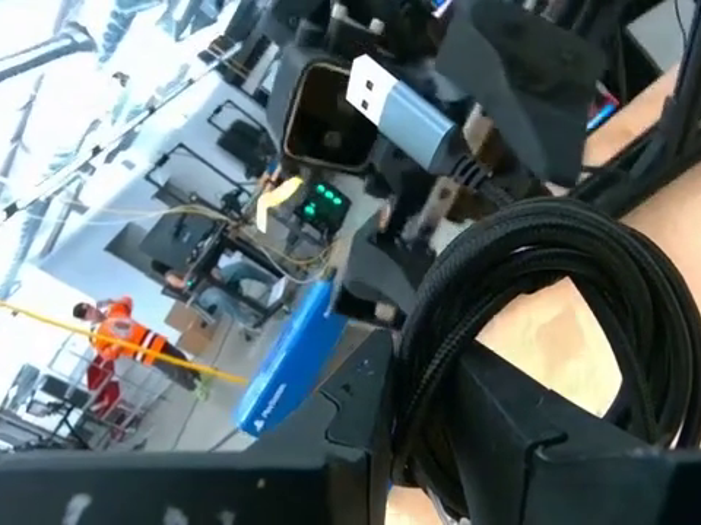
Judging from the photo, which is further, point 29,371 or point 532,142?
point 29,371

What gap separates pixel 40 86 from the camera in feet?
14.593

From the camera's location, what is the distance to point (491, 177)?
0.202 metres

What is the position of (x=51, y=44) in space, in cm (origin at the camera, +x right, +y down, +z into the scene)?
(-261.5, -191.9, 431.9)

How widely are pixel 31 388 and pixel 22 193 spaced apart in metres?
1.853

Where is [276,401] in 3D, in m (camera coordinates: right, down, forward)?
(-0.072, 0.138, 0.472)

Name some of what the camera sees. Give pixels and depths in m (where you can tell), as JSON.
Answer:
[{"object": "silver-blue plug", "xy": [384, 99], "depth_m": 0.194}, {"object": "black coiled USB cable", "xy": [567, 336]}]

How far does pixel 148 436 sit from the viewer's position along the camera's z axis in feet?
18.075

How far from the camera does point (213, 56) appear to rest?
5263mm

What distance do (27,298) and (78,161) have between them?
1420mm

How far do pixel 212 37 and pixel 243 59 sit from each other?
1.221ft

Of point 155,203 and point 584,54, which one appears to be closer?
point 584,54

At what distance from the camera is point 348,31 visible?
0.230 meters

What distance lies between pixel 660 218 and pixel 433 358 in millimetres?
427

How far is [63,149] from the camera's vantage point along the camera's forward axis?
474.2cm

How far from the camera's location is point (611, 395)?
0.356 metres

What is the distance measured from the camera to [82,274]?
16.257 ft

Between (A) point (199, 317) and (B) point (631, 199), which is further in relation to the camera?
(A) point (199, 317)
